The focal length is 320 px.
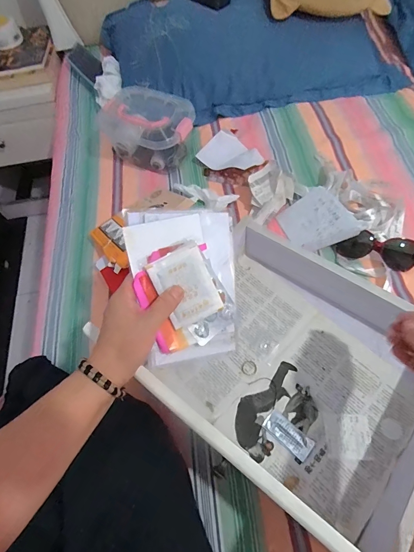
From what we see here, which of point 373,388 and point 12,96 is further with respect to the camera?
point 12,96

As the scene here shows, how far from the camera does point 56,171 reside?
77.9 cm

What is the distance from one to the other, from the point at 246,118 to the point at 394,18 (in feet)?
1.656

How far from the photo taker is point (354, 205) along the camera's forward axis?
630 mm

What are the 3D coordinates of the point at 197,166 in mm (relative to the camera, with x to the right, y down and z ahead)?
(-22, -249, 728)

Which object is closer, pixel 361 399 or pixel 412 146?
pixel 361 399

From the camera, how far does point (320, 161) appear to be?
69.5 centimetres

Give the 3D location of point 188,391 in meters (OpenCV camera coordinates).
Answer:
(-0.028, 0.173, 0.475)

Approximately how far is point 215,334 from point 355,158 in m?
0.557

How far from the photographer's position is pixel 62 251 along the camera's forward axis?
2.160 feet

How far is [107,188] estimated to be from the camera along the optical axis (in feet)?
2.324

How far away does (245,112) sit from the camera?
0.807 meters

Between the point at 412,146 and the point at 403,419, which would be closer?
the point at 403,419

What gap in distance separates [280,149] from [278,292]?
1.197 ft

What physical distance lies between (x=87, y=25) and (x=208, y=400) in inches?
42.33

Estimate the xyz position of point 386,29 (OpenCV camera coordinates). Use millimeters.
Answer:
(477, -657, 849)

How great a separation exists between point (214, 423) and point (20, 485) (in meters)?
0.255

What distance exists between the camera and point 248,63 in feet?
2.567

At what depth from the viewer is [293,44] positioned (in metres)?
0.785

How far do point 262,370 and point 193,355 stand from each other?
0.160 metres

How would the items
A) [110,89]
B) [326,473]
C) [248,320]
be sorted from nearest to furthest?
[326,473] → [248,320] → [110,89]

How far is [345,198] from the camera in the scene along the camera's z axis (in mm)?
631

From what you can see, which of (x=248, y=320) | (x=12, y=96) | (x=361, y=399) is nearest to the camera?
(x=361, y=399)
